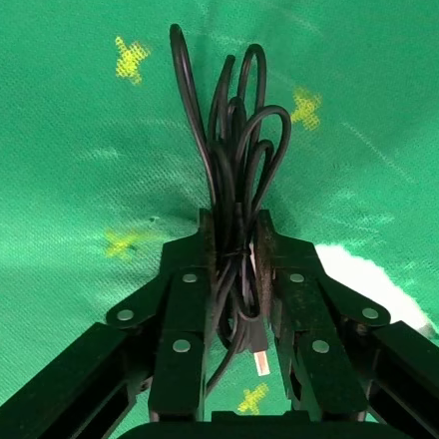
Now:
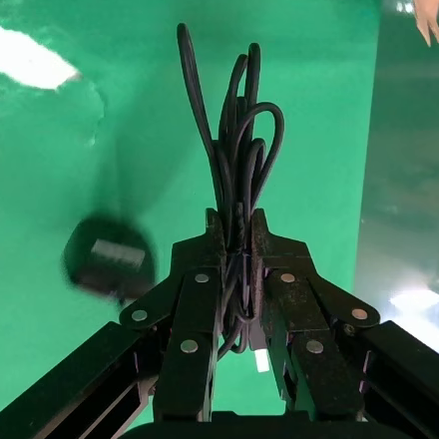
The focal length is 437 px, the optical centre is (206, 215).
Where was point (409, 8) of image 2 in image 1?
out of view
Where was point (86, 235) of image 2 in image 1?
out of view
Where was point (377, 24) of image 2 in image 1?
out of view
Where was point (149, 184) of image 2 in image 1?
out of view
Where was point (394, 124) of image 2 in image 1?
out of view
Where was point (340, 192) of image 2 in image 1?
out of view
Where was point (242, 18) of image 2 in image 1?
out of view
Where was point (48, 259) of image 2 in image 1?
out of view
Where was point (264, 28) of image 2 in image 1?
out of view
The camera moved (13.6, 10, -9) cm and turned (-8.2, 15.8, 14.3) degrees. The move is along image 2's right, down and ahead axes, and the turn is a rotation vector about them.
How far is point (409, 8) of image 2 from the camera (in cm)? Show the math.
Match in image 1: out of view, so can't triangulate
Depth ~ 39.2 cm
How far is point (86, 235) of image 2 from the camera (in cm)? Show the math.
Match in image 1: out of view, so can't triangulate
Depth ~ 32.8 cm
